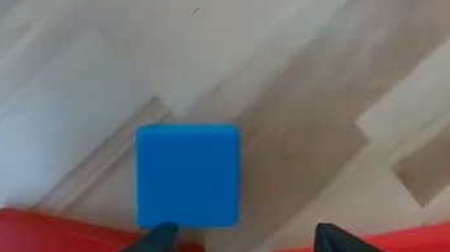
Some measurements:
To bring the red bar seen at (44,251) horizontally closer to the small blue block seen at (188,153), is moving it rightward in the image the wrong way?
No
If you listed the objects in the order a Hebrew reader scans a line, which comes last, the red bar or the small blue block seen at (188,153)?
The red bar
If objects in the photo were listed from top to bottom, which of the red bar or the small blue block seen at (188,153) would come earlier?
The small blue block
